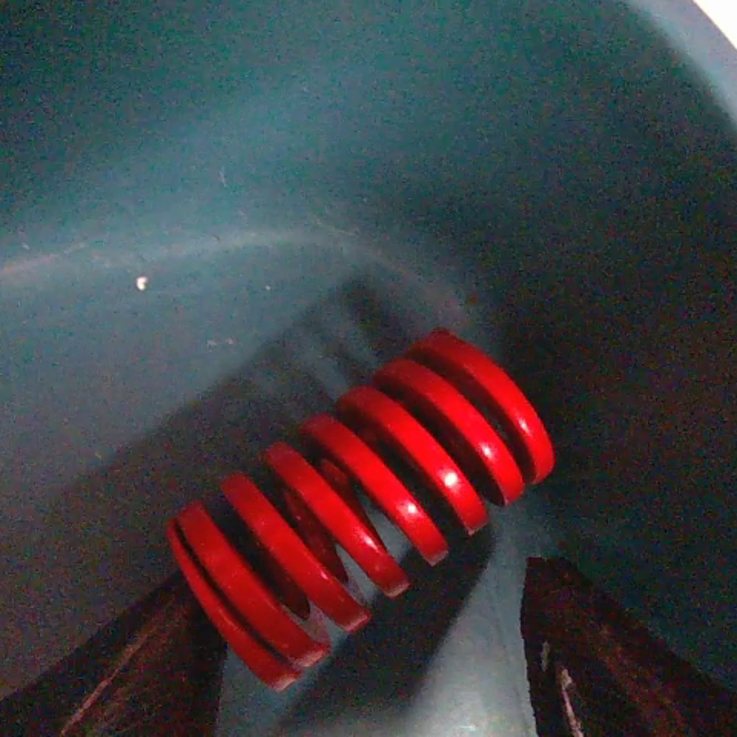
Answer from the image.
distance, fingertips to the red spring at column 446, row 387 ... 36 mm
